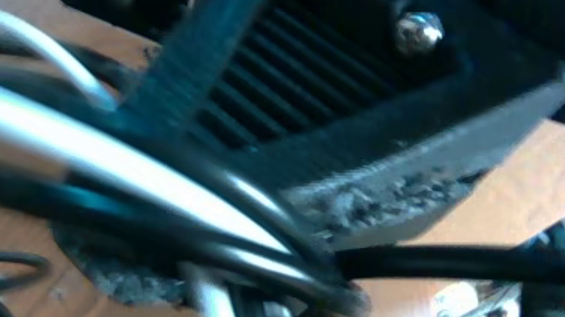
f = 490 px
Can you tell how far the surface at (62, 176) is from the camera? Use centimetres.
5.8 centimetres
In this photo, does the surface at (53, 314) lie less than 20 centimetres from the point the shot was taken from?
Nope
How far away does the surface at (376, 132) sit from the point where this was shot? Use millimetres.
74 millimetres
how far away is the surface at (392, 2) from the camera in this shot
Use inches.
3.5 inches
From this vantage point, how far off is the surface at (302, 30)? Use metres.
0.087 metres
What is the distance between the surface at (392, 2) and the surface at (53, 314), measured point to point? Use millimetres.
379 millimetres
